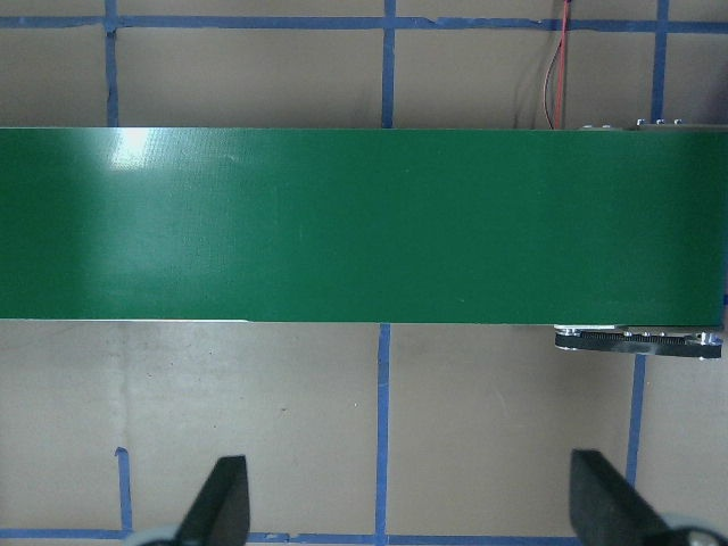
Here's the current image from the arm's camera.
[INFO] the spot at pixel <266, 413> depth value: 496 mm
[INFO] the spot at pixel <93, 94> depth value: 461 mm
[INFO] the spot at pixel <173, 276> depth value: 409 mm
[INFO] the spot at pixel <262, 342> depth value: 488 mm
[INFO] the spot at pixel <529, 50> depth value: 454 mm
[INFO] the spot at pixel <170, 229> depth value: 405 mm
